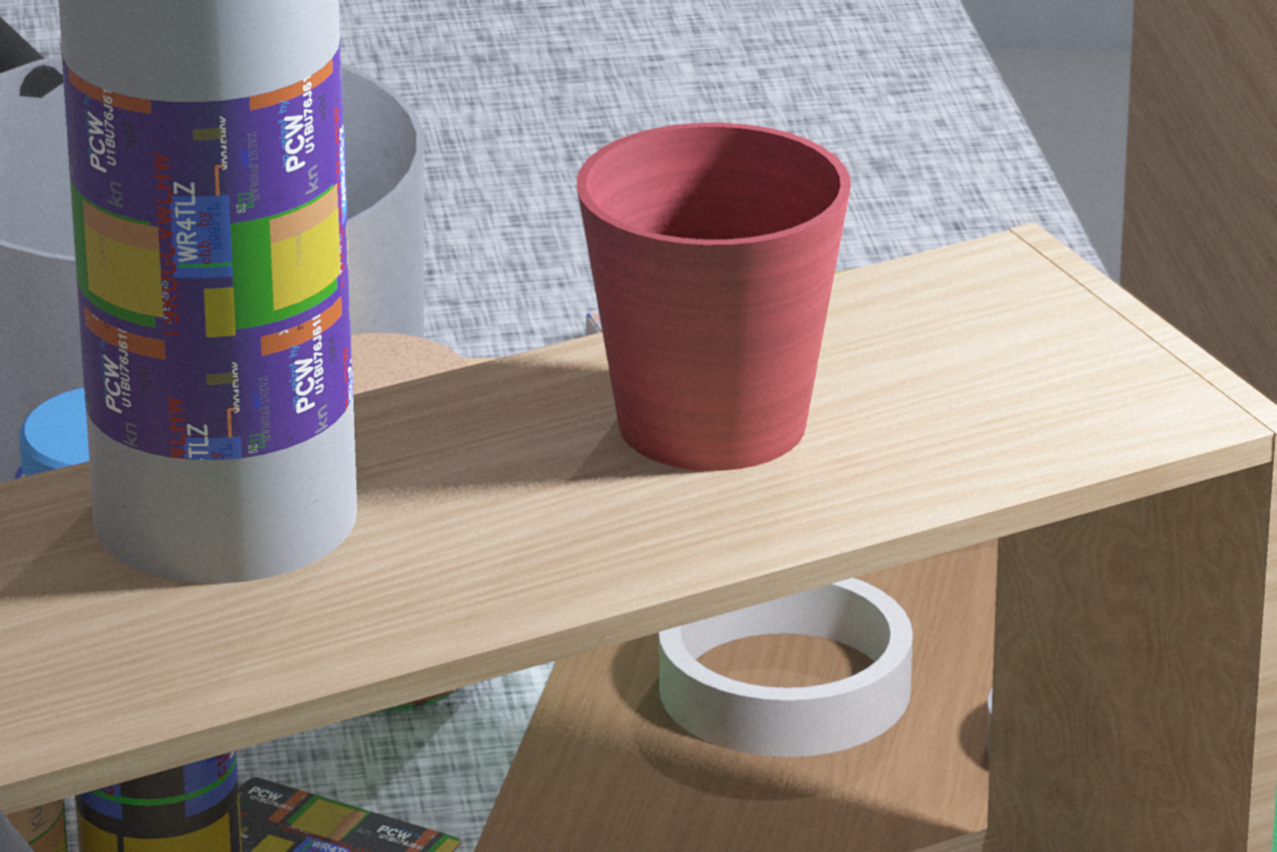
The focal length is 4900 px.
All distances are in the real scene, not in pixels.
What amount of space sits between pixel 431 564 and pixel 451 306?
656 millimetres

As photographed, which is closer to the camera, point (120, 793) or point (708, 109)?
point (120, 793)

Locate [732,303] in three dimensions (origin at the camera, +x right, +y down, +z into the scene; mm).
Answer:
(27, -35, 1398)

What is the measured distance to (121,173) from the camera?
4.344 ft

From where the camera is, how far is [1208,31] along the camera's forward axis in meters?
2.573

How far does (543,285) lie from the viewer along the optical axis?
2055mm

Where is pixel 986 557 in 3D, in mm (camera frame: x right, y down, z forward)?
(132, 50, 1859)

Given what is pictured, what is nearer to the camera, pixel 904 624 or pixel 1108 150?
pixel 904 624

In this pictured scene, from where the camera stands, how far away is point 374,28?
89.81 inches

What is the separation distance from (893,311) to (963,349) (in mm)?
32

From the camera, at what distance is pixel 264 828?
1700 mm

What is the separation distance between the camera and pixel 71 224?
201.6 centimetres

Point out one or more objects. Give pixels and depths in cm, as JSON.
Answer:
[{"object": "cup", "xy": [712, 305], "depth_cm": 139.8}]

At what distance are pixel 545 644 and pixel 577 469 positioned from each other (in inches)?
3.65

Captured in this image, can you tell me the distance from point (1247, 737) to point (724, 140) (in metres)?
0.249

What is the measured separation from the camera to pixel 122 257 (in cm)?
133.7

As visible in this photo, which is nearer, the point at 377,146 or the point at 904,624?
the point at 904,624

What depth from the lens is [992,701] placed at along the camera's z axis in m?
1.658
